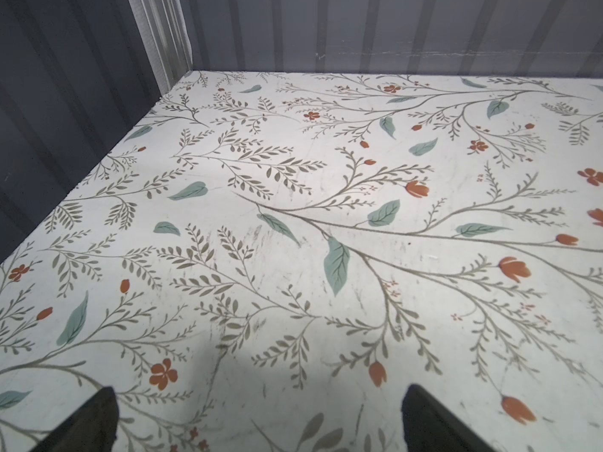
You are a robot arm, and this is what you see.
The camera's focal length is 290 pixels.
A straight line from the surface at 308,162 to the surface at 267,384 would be 164 mm long.
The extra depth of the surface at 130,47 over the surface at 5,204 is 112 mm.
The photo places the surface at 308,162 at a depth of 245 mm.
